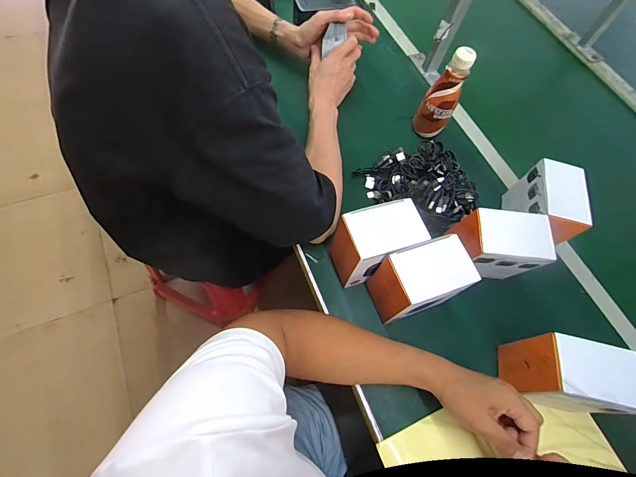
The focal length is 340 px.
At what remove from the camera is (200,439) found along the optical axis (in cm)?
18.4

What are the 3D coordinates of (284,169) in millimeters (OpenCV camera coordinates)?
(-41, -84, 404)

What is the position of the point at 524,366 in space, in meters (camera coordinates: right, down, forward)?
(0.253, 0.156, 0.427)

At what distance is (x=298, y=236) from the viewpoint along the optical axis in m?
0.503

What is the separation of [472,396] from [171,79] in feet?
1.508

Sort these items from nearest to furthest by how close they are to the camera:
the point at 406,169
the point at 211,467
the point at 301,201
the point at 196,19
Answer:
the point at 211,467 < the point at 196,19 < the point at 301,201 < the point at 406,169

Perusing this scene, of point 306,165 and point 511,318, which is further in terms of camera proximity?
point 511,318

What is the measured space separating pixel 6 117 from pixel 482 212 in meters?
1.737

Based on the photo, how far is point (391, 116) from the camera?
66.1 cm

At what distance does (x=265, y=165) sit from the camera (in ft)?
1.285

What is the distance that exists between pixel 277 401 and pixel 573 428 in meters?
0.449

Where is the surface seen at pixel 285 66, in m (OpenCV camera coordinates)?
(-0.066, -0.357, 0.683)

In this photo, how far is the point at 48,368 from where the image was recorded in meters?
1.036

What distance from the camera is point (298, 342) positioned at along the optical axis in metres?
0.408

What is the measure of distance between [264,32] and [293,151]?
1.318ft

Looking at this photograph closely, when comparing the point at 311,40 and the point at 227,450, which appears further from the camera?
the point at 311,40

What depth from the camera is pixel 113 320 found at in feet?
3.675

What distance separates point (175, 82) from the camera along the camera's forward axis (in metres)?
0.328

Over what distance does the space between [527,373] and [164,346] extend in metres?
1.041

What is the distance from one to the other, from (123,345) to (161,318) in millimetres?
131

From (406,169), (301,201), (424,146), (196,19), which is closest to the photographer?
(196,19)

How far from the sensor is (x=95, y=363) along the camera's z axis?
3.487 feet

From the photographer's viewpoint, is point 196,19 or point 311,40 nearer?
point 196,19
